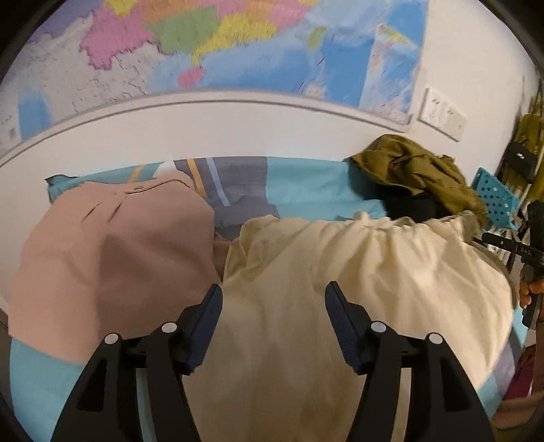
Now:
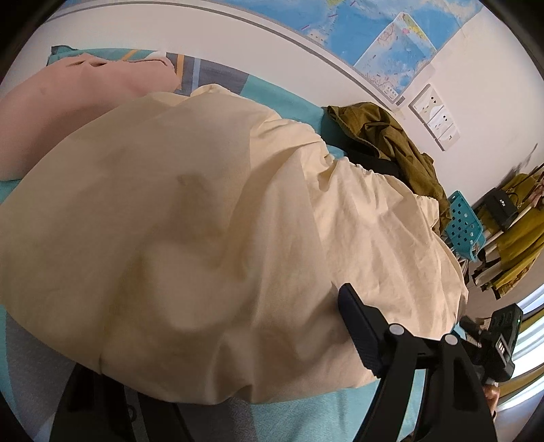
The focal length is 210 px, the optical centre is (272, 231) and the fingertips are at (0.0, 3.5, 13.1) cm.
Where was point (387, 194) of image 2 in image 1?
[434, 244]
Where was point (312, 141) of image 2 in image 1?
[365, 238]
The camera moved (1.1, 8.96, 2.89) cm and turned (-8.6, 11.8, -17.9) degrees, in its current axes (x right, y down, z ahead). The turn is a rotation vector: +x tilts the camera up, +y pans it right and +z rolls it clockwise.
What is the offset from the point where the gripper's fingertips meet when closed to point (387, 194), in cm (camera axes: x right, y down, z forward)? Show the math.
In image 1: (434, 244)
Lens distortion: too large to triangulate
Estimated depth ≈ 21.1 cm
Right of the camera ≈ 13.2 cm
Down from the camera ≈ -4.2 cm
Offset = (right, down, depth) − fingertips = (13.2, -4.2, 21.1) − (0.0, 3.5, 13.1) = (13.2, -7.7, 8.0) cm
Is that point where the fingertips would close? no
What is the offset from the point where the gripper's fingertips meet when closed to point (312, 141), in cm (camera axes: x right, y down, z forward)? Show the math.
In image 1: (365, 238)
Lens distortion: too large to triangulate
Estimated depth ≈ 18.2 cm
Right of the camera ≈ 3.8 cm
Down from the camera ≈ -8.5 cm
Offset = (right, down, depth) − fingertips = (3.8, -8.5, 18.2) − (0.0, 3.5, 13.1) = (3.8, -12.0, 5.1) cm
Is that point where the fingertips would close? no
